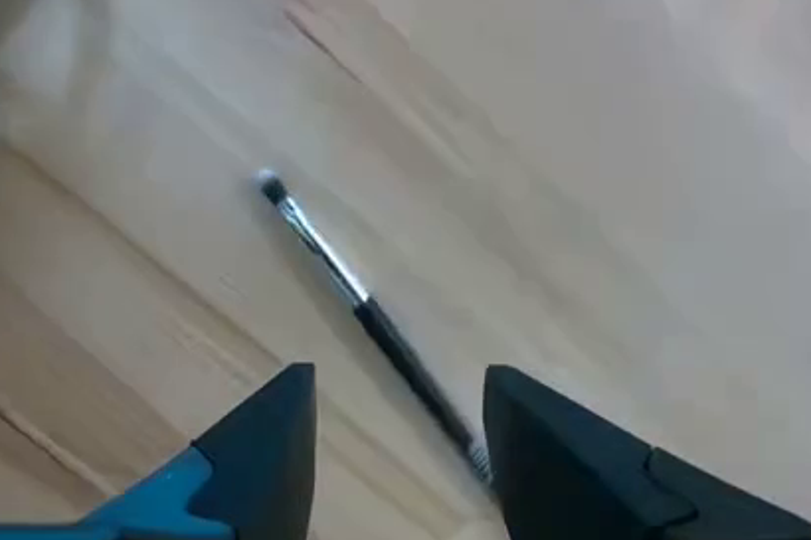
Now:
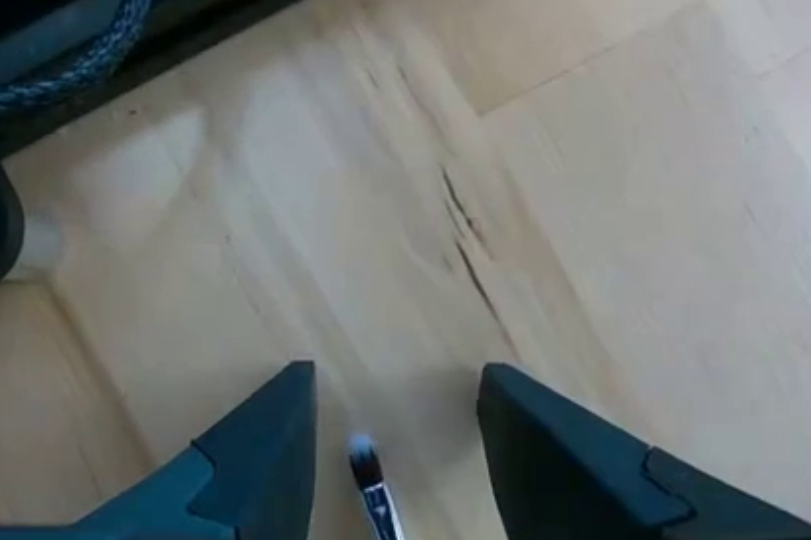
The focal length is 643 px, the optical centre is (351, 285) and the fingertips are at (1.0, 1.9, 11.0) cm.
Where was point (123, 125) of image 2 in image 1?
[13, 9]
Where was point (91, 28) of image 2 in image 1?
out of view
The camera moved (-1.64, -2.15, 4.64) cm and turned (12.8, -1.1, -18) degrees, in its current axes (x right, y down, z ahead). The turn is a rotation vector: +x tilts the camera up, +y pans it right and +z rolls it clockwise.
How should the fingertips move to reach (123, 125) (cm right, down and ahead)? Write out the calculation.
In image 1: (13, 9)
Lens distortion: small, but the shift is too small to rely on once the turn is undone
Estimated depth ≈ 11.0 cm
Right of the camera = (x - centre x) * depth / focal length = (123 - 351) * 11.0 / 643 = -3.9 cm
Down from the camera = (y - centre y) * depth / focal length = (125 - 285) * 11.0 / 643 = -2.7 cm
Offset = (right, down, depth) - fingertips = (-3.9, -2.7, 11.0) - (1.0, 1.9, 11.0) = (-4.9, -4.6, 0.0) cm
Between the fingers? no
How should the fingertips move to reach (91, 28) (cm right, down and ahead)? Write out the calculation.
In image 1: out of view, so can't triangulate
Estimated depth ≈ 9.7 cm
Right of the camera = (x - centre x) * depth / focal length = (91 - 351) * 9.7 / 643 = -3.9 cm
Down from the camera = (y - centre y) * depth / focal length = (28 - 285) * 9.7 / 643 = -3.9 cm
Offset = (right, down, depth) - fingertips = (-3.9, -3.9, 9.7) - (1.0, 1.9, 11.0) = (-4.9, -5.8, -1.3) cm
Between the fingers? no
